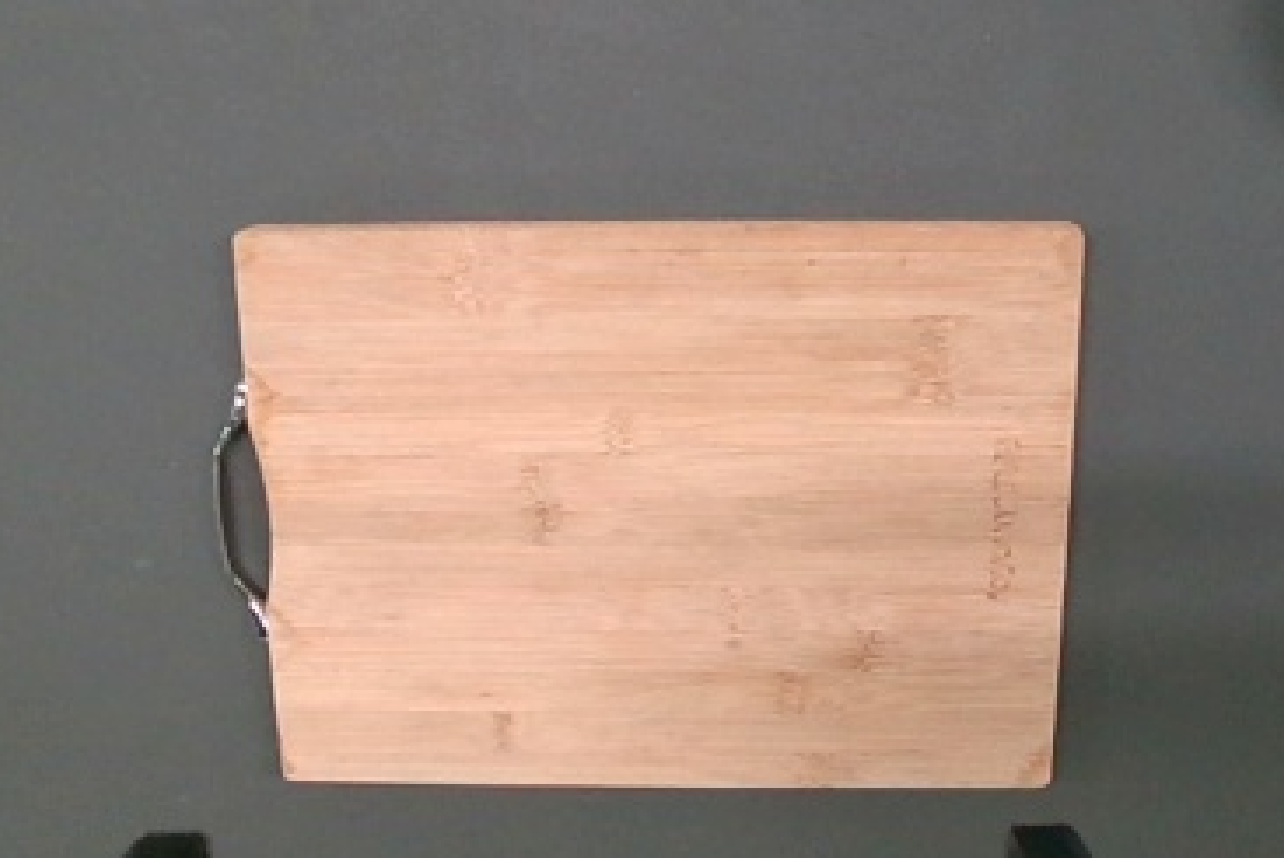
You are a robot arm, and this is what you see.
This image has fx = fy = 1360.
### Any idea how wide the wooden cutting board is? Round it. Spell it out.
Thirteen inches.

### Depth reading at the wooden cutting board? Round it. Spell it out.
Twenty-two inches.

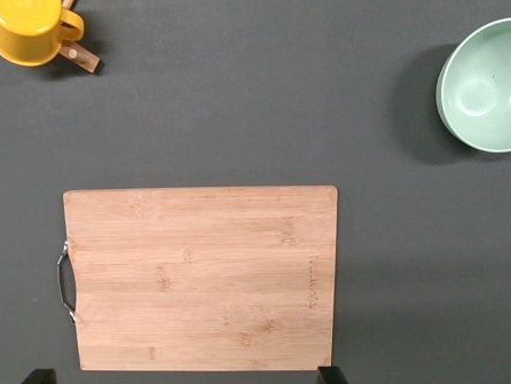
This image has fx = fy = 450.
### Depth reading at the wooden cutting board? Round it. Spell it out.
Twenty-two inches.

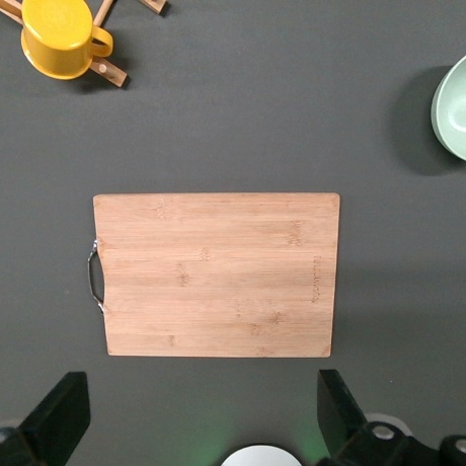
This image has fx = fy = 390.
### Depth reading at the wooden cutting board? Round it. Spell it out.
Twenty-two inches.

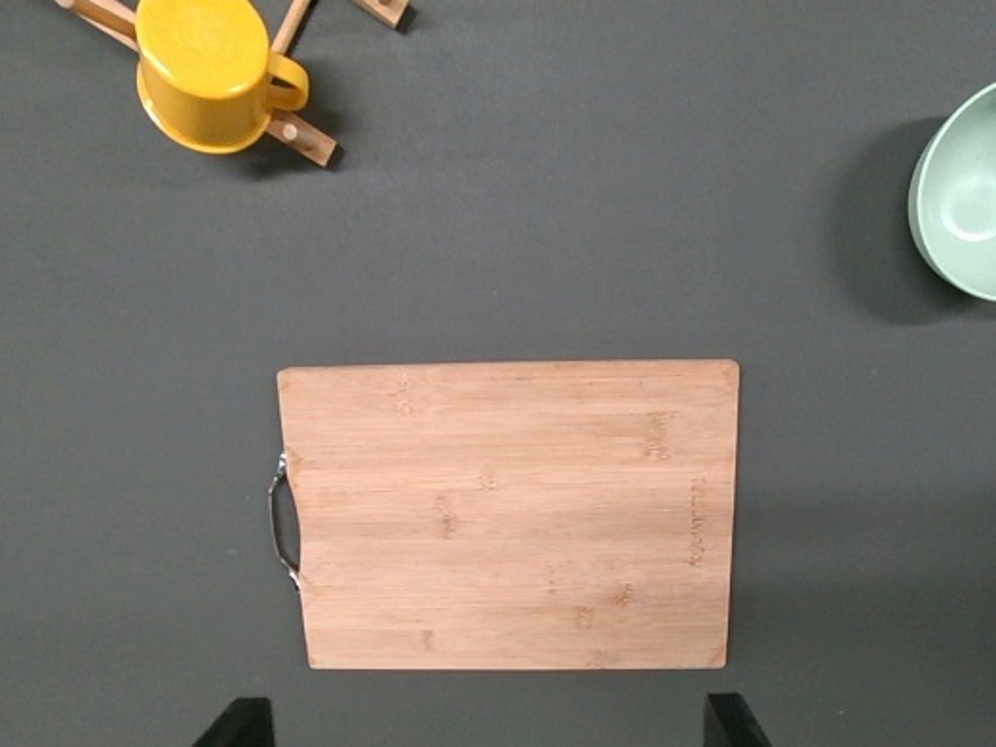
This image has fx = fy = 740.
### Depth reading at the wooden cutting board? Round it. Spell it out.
Twenty-two inches.

